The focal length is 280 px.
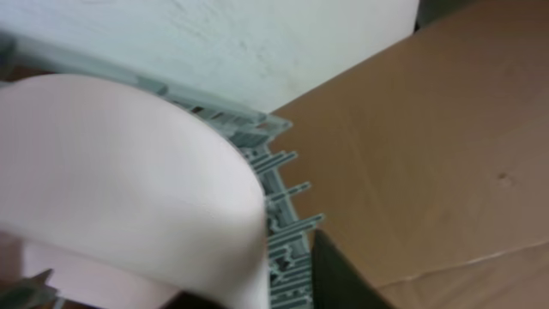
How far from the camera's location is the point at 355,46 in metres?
0.463

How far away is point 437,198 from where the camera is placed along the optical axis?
0.486 m

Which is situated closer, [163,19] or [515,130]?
[163,19]

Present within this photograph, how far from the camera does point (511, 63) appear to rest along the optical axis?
0.443 m

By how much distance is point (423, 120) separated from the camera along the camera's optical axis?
493 mm

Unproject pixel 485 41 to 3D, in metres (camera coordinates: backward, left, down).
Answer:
(-0.457, -0.354, -0.185)

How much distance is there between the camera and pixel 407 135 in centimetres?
50.2

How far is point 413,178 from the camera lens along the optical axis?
0.499 meters

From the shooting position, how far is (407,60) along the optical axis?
504 mm

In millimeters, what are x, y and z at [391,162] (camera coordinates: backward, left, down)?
(-513, -221, 17)

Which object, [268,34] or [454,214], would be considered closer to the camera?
[268,34]

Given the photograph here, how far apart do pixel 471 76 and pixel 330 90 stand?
237mm

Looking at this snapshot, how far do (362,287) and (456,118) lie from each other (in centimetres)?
51.4

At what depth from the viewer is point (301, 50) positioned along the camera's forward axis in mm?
397

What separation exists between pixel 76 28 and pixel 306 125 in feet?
1.408

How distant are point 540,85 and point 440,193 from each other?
8.73 inches

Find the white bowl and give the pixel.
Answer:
[129,172]

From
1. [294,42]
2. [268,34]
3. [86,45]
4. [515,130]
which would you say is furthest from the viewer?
[515,130]
